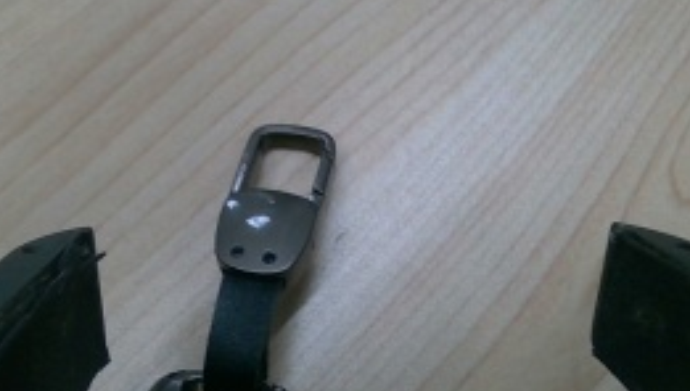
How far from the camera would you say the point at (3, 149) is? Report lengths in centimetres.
14.3 centimetres
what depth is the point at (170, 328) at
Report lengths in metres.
0.126 metres
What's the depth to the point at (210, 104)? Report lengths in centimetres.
14.8 centimetres
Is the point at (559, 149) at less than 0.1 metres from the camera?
no
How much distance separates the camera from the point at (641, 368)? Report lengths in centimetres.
8.8 centimetres
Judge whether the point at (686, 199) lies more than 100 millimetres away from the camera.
yes
